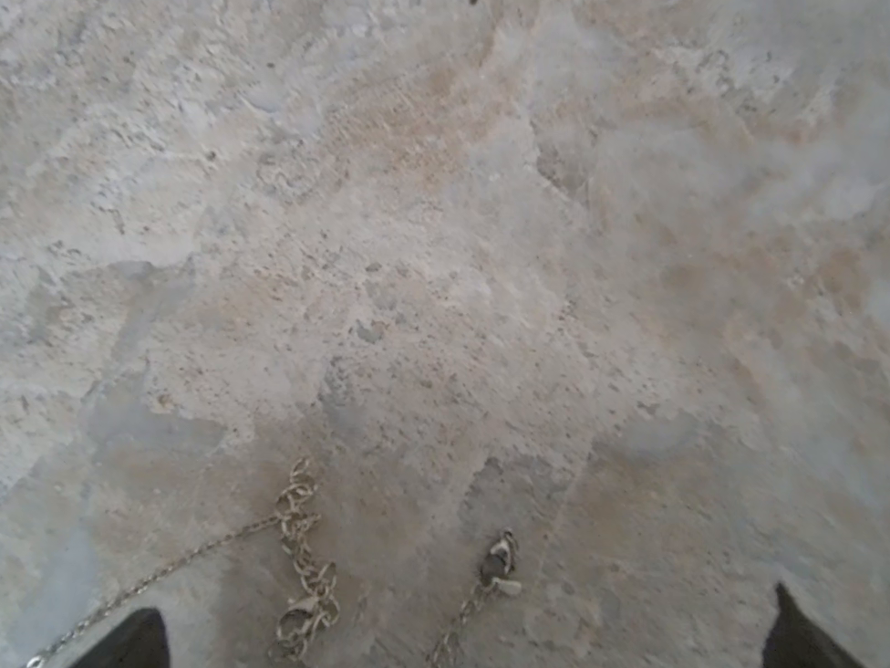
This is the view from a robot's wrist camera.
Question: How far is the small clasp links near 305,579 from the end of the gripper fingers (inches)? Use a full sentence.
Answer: The small clasp links near 305,579 is located 1.3 inches from the end effector's fingertips.

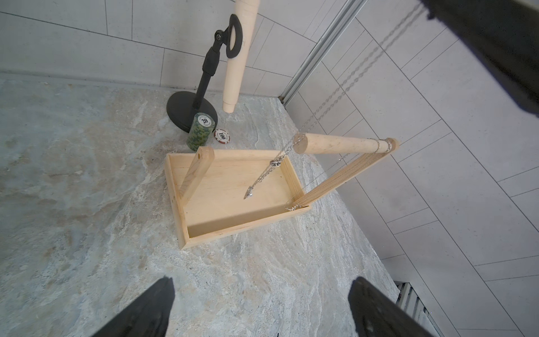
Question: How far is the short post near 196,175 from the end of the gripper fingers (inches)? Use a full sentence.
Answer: The short post near 196,175 is located 7.2 inches from the end effector's fingertips.

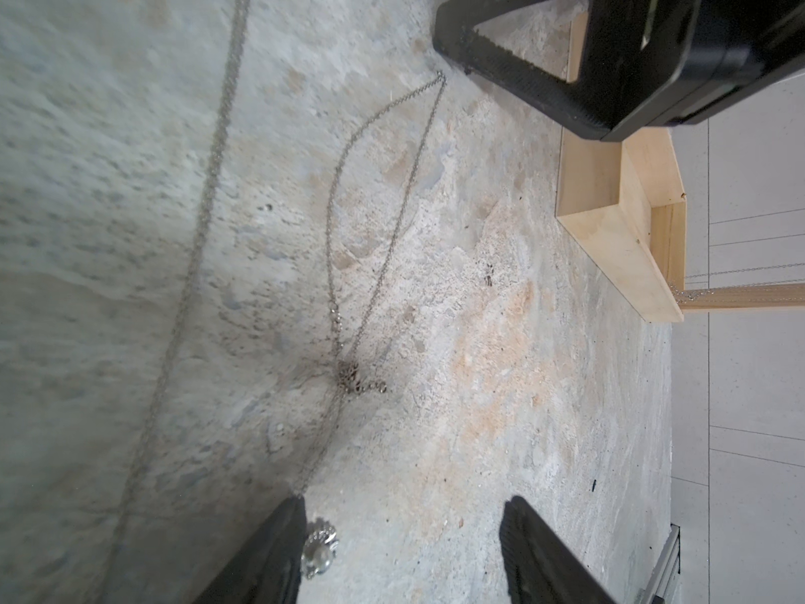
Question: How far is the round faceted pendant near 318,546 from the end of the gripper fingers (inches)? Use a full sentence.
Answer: The round faceted pendant near 318,546 is located 1.2 inches from the end effector's fingertips.

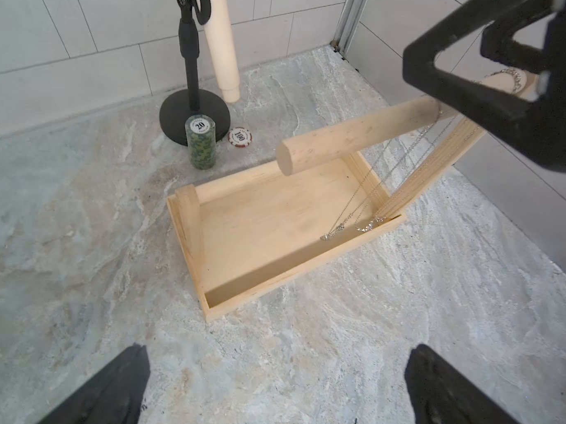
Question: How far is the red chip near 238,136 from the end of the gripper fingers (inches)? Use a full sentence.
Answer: The red chip near 238,136 is located 15.3 inches from the end effector's fingertips.

